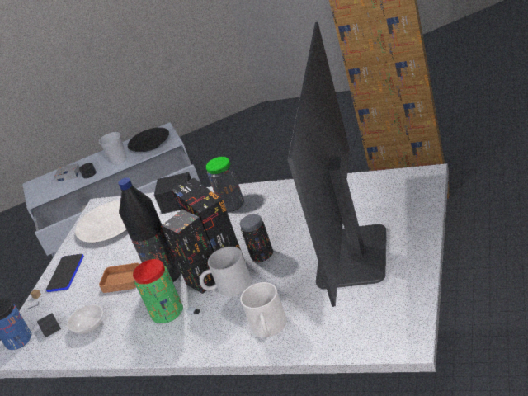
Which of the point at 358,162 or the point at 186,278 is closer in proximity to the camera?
the point at 186,278

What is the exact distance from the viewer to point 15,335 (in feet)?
6.671

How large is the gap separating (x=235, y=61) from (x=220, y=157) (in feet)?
7.422

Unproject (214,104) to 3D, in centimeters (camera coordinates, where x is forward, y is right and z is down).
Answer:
(452.0, -27.6, -52.6)

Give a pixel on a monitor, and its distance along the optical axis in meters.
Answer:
(331, 185), 1.837 meters

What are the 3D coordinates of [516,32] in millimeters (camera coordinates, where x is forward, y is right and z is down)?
(4467, 1404, -918)

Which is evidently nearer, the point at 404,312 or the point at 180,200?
the point at 404,312

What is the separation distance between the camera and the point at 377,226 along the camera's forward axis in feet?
6.749

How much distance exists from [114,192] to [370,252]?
1.524 m

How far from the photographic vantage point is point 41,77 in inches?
162.27

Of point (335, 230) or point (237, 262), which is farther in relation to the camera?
point (237, 262)

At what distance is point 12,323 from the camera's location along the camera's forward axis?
6.624 ft

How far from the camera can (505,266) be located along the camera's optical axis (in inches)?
117.88

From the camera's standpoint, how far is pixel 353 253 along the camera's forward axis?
195.9cm

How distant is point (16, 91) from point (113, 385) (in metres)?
1.788

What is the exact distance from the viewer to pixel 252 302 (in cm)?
188.8

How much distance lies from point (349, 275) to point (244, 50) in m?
2.709

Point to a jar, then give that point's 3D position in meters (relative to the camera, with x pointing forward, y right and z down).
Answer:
[157,291], at (1.926, -0.254, 0.224)

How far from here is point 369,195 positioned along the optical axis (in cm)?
219.2
